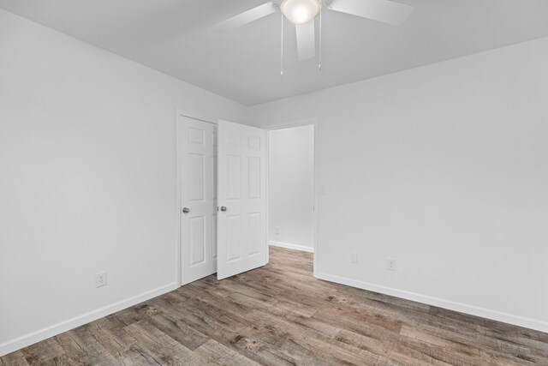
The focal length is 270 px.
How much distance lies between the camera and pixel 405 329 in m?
2.24

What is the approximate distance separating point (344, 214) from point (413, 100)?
1.45 m

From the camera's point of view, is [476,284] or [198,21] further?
[476,284]

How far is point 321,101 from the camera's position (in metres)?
3.40

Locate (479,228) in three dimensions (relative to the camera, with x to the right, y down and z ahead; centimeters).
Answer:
(190, 42, 246)

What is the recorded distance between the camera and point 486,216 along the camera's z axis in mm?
2430

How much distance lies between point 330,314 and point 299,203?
254 cm

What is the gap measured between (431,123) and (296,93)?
1.65m

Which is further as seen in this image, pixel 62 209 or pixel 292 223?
pixel 292 223

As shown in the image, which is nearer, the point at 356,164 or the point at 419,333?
the point at 419,333

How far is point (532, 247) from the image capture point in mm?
2256

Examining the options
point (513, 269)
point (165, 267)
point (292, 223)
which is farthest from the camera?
point (292, 223)

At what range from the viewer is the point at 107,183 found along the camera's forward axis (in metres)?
2.48

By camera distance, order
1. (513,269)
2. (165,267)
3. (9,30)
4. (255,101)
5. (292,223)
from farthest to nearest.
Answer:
(292,223) > (255,101) > (165,267) > (513,269) > (9,30)

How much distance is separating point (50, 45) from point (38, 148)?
0.83 meters

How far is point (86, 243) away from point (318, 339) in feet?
7.01

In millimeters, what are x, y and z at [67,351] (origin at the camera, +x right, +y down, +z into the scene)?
(-1513, 1228, 1944)

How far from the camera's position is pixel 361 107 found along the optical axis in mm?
3109

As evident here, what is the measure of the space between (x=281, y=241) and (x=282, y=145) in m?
1.86

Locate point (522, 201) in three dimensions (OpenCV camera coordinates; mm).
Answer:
(2146, 155, 2293)

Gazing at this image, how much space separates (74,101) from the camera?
89.0 inches

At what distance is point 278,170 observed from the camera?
5.21m

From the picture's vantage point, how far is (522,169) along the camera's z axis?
90.2 inches
